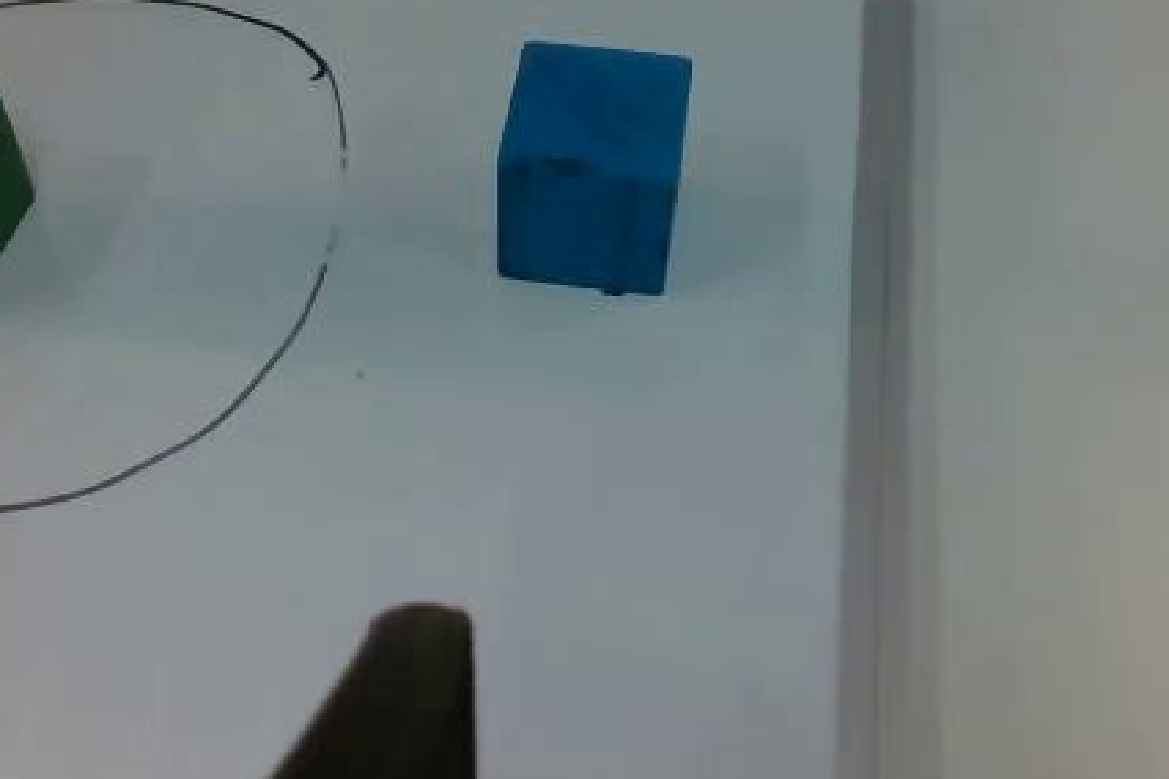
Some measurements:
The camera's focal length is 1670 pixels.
<question>Width across the solid bright blue cube, please.</question>
<answer>Maybe 0.048 m.</answer>
<question>The solid bright blue cube, length end to end?</question>
<answer>It's about 0.068 m long.</answer>
